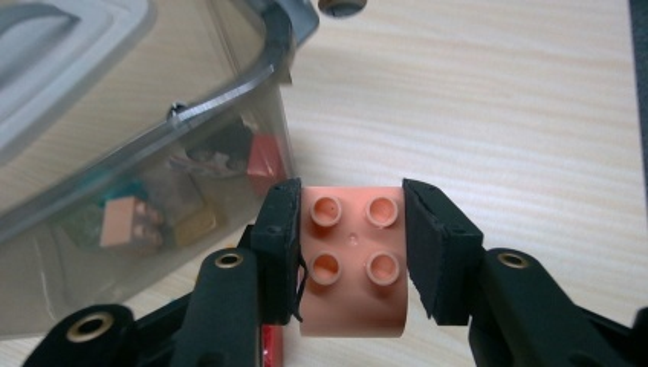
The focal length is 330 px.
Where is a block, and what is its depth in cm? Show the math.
Location: (352, 265)
Edges: (354, 187), (354, 335)
Size in pixels = 335 - 187 = 148 px
True size ≈ 4.2 cm
Distance from the camera = focal length × true size / size in pixels = 330 × 4.2 / 148 = 9.4 cm
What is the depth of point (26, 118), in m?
0.301
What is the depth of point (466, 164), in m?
0.240
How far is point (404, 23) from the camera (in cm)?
31.0
